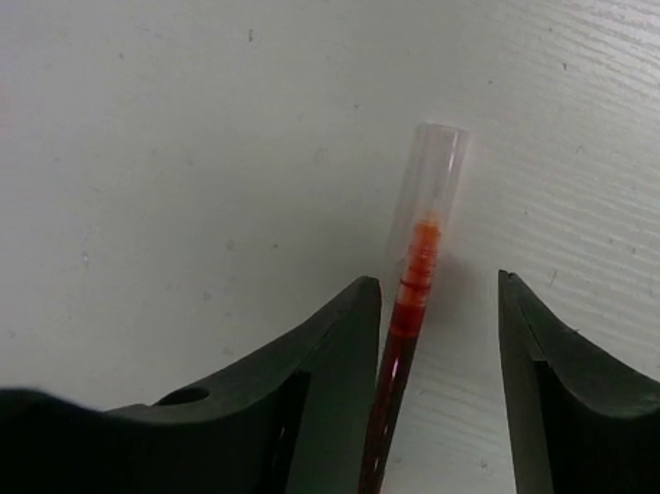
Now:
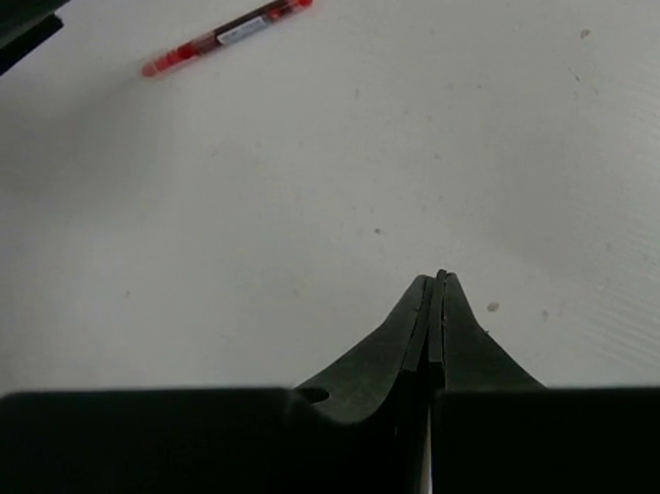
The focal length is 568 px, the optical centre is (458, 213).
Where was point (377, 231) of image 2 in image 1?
hidden
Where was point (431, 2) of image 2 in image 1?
[178, 111]
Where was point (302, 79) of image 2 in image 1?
out of view
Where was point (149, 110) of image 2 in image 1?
out of view
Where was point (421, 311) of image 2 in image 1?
on the gripper
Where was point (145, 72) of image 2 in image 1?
out of view
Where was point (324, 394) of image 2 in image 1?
on the gripper
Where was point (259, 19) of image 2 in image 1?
out of view
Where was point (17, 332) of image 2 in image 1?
out of view
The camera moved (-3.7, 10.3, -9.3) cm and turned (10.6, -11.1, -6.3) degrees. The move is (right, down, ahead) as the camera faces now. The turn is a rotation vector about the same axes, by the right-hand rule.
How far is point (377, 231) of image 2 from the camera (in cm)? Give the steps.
Same point in image 1: hidden, so can't triangulate
Depth: about 28.9 cm
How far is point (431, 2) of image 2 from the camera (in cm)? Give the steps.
Same point in image 1: (178, 111)
Lens distortion: small
Without the rotation = (178, 111) rotated by (-10.6, 11.1, 6.3) degrees = (314, 199)
Parallax in y = 199 - 2 = 197 px
Pixels from centre = 199 - 213 = -14 px
Depth = (focal length * move down - pixels from centre * move ahead) / parallax = (568 * 10.3 - (-14) * (-9.3)) / 197 = (5850.4 - 130.2) / 197 = 5720.2 / 197 = 29.0 cm
